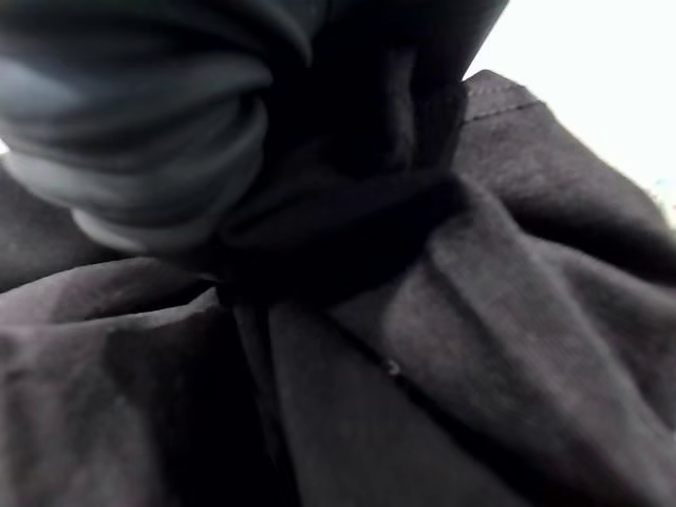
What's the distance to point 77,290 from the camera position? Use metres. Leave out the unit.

0.079

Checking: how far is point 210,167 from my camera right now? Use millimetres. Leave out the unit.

62

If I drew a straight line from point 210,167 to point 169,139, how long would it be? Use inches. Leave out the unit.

0.3

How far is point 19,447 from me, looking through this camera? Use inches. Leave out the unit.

2.5

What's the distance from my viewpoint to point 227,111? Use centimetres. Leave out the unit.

6.1

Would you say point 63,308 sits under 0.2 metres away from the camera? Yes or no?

yes

